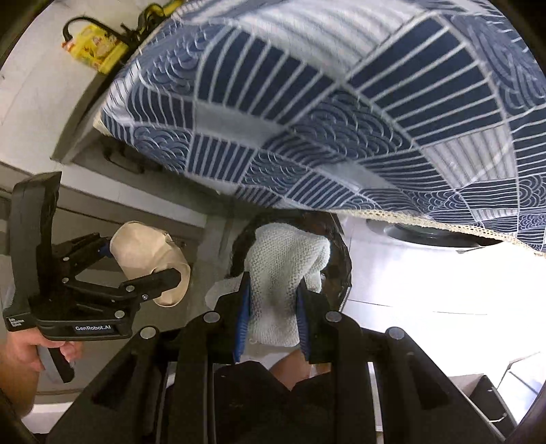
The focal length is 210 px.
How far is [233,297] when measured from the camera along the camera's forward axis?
0.090 metres

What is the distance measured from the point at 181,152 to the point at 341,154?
0.579 feet

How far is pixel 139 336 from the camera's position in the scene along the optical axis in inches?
2.40

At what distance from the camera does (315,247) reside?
10.9cm

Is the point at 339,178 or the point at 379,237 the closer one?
the point at 339,178

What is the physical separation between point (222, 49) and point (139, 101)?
0.332 ft

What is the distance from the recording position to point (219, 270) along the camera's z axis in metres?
1.040

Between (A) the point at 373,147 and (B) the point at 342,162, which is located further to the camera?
(B) the point at 342,162

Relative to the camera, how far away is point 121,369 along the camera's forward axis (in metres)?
0.044

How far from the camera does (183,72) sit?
10.2 cm

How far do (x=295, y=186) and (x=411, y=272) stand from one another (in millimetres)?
736

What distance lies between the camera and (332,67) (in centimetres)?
7.9

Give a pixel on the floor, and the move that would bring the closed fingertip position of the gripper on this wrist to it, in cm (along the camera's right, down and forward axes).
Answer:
[427,279], offset (65.1, 18.5, 54.6)

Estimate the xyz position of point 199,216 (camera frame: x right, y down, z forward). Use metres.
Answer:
(-0.380, -0.055, 1.073)

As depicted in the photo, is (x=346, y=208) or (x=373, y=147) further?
(x=346, y=208)

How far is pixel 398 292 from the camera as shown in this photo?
720mm

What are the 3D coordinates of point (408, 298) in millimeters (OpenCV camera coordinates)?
(571, 297, 697)

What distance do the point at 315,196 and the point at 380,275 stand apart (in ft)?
2.141
